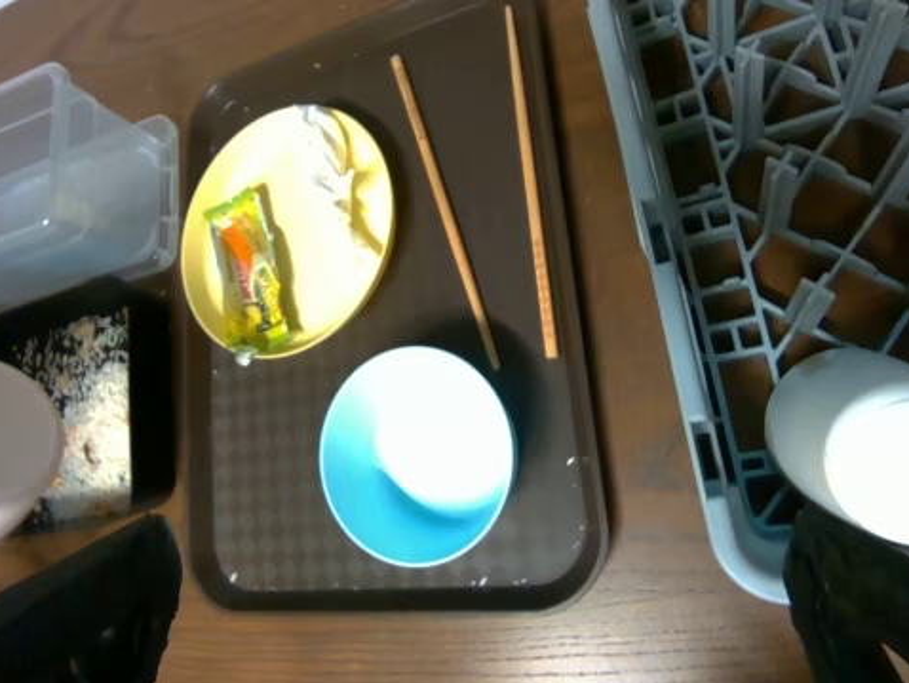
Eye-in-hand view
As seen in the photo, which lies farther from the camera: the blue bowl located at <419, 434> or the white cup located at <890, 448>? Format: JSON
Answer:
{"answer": "blue bowl"}
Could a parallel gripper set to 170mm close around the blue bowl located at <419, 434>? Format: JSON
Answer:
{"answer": true}
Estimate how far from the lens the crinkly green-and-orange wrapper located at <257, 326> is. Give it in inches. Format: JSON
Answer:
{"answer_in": 17.1}
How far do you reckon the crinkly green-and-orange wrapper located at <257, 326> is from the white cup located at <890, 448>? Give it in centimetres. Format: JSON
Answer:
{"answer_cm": 37.2}
